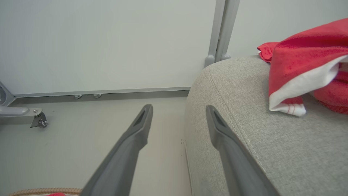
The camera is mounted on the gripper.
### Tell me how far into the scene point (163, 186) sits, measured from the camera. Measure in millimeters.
418

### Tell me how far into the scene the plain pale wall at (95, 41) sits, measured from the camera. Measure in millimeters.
500

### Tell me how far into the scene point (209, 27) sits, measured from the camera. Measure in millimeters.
496

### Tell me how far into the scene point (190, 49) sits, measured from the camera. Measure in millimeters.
545

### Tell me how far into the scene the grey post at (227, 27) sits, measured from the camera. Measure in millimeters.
499

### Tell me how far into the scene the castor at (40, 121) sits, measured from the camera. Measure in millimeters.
563

